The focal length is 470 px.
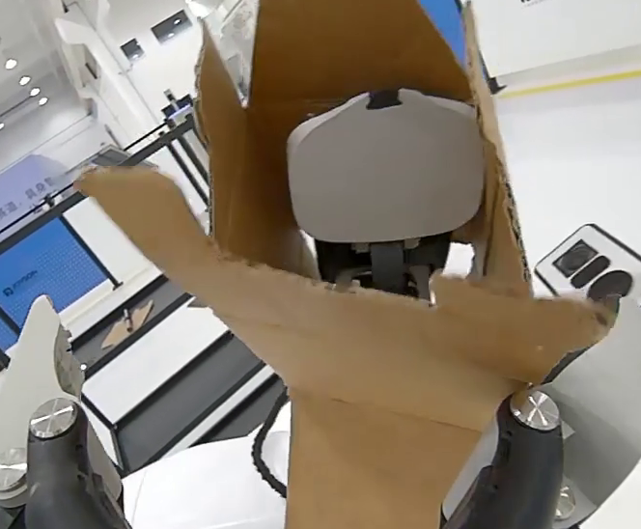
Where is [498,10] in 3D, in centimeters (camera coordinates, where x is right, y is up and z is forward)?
(121.1, 175.3, 326.8)

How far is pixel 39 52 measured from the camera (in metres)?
5.926

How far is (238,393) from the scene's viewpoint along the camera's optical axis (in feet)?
4.920

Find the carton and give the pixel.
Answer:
[340, 64]

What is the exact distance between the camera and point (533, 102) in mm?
3130

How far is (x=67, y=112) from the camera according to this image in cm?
629.7

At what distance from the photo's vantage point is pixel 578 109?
268.2 centimetres

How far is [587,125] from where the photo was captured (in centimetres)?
247.1

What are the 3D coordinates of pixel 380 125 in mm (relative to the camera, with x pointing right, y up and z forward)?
(15, 39, 136)

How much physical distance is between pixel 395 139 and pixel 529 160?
2611 millimetres

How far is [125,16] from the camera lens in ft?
18.608

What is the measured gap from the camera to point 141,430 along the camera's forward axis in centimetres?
146.8
